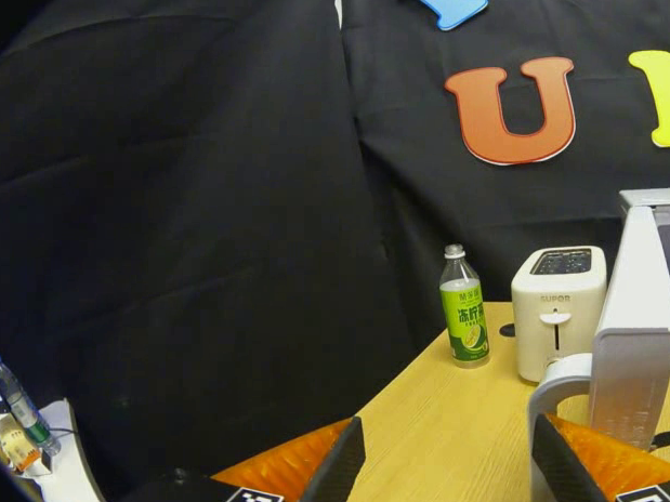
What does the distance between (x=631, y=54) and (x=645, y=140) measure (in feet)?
0.81

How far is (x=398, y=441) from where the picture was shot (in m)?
0.33

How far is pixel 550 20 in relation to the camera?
1.718 feet

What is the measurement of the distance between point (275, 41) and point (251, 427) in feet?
3.35

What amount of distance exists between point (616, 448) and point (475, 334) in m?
0.38

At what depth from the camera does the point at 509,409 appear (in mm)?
320

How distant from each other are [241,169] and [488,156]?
532 mm

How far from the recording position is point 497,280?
70.4 centimetres

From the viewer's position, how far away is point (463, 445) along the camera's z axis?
0.955 feet

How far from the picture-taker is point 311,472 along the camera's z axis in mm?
97

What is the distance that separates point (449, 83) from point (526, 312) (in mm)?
637

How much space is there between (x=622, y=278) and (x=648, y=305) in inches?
1.58

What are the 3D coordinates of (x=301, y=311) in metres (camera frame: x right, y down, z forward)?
(-0.078, 0.145, 0.749)

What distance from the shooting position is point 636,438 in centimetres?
8.4

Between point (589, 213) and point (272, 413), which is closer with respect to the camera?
point (589, 213)

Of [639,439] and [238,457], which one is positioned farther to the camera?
[238,457]

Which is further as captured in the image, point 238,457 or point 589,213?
point 238,457

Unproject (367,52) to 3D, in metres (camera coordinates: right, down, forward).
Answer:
(0.033, -0.582, 0.768)

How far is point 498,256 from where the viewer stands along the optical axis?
0.69m

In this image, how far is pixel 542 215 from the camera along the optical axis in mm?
624

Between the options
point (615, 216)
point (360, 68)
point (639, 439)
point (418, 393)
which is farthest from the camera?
point (360, 68)

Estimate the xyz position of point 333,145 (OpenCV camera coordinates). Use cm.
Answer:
(-1.6, -27.3, 77.2)

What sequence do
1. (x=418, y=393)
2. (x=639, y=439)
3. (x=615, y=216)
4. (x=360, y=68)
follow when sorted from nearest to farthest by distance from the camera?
(x=639, y=439) → (x=418, y=393) → (x=615, y=216) → (x=360, y=68)
